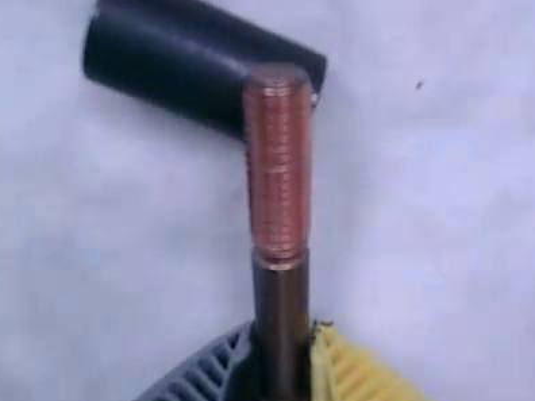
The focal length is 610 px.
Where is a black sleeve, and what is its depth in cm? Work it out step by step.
Location: (176, 45)
Endpoints: (177, 114), (223, 12)
Size in pixels = sqrt((223 - 177)^2 + (114 - 12)^2) = 112 px
Actual size: about 1.8 cm
Distance = focal length * actual size / size in pixels = 610 * 1.8 / 112 = 9.8 cm
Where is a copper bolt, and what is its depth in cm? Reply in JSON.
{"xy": [277, 195], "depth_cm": 9.8}
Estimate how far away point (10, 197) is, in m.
0.118
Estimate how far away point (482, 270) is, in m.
0.129
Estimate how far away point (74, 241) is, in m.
0.123
